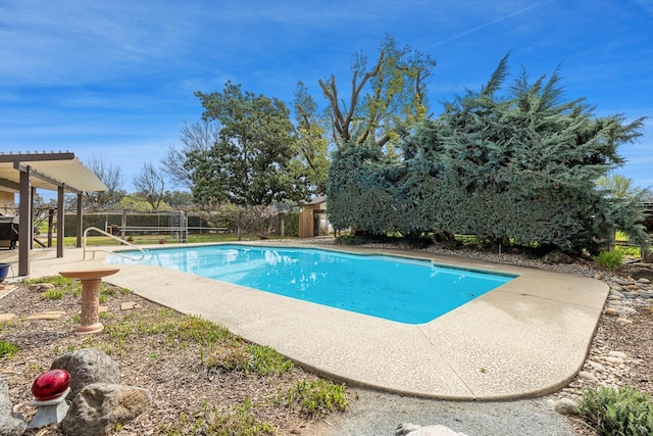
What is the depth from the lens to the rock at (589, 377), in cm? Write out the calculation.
Edge pixels: (578, 373), (598, 380)
Actual size across the line of sight ≈ 18.4 cm
Size in the image = √((598 − 578)² + (380 − 373)²) = 21 px
Focal length ≈ 330 px
Depth = focal length × actual size ÷ size in the image = 330 × 18.4 ÷ 21 = 289.1 cm
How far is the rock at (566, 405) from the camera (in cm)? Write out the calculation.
Edge pixels: (553, 406), (577, 406)
Actual size across the line of sight ≈ 16.7 cm
Size in the image = 577 − 553 = 24 px
Depth = focal length × actual size ÷ size in the image = 330 × 16.7 ÷ 24 = 229.6 cm
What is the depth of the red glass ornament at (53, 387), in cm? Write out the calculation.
Edge pixels: (31, 393), (70, 375)
Actual size across the line of sight ≈ 27.3 cm
Size in the image = √((70 − 31)² + (393 − 375)²) = 43 px
Depth = focal length × actual size ÷ size in the image = 330 × 27.3 ÷ 43 = 209.5 cm
